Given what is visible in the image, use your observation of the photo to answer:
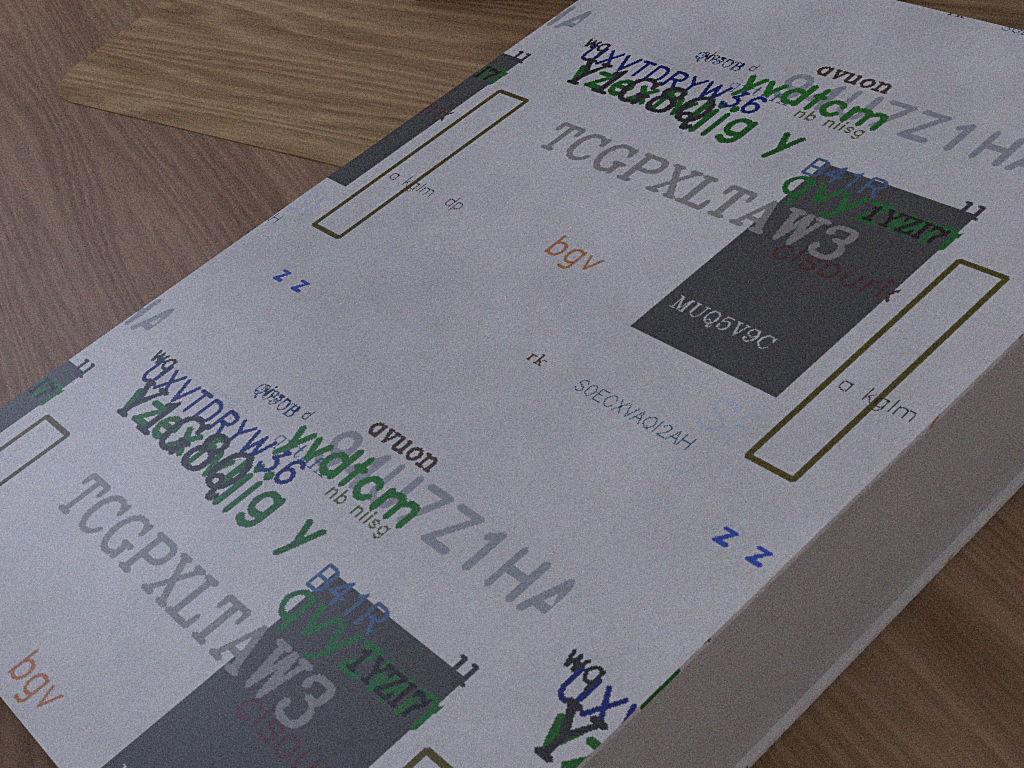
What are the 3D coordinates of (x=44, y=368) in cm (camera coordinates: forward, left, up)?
(37.2, 11.6, 0.4)

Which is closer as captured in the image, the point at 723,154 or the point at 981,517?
the point at 981,517

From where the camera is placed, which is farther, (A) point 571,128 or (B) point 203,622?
(A) point 571,128

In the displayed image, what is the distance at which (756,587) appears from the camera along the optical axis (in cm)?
21.9

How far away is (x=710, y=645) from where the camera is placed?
0.218m

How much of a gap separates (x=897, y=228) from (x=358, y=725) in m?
0.131

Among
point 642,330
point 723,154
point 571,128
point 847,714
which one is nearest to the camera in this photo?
point 847,714

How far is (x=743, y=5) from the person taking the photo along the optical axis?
0.341m

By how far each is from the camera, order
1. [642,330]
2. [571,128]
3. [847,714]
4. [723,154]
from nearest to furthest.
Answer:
[847,714], [642,330], [723,154], [571,128]

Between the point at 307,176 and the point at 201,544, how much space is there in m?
0.170

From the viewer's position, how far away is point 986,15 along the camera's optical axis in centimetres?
37.4

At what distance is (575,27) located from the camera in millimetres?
354

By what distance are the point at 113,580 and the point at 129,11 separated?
0.314 m

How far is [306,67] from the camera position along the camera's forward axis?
0.451 meters

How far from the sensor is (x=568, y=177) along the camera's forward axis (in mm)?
309

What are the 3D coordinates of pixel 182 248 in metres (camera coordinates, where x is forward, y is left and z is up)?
(0.396, 0.087, 0.036)

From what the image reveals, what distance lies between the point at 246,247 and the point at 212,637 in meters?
0.108

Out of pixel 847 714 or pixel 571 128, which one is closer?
pixel 847 714

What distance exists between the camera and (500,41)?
431 millimetres

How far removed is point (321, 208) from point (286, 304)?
3.2 cm

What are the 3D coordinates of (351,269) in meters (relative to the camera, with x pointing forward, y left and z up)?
(0.306, 0.033, 0.023)

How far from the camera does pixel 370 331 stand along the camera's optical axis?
0.289m

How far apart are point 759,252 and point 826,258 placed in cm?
1.3
